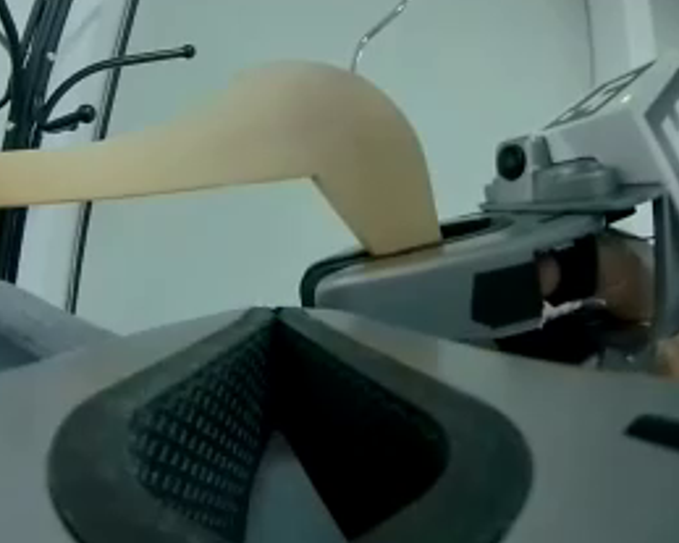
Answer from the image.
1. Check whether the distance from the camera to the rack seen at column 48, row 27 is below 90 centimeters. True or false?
True.
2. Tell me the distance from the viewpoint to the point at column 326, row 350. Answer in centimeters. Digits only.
9.5
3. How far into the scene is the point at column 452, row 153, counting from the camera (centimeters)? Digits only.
108.8
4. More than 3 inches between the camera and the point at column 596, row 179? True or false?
True.
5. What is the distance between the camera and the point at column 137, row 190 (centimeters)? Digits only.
11.9
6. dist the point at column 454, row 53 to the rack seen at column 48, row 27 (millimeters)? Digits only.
1056
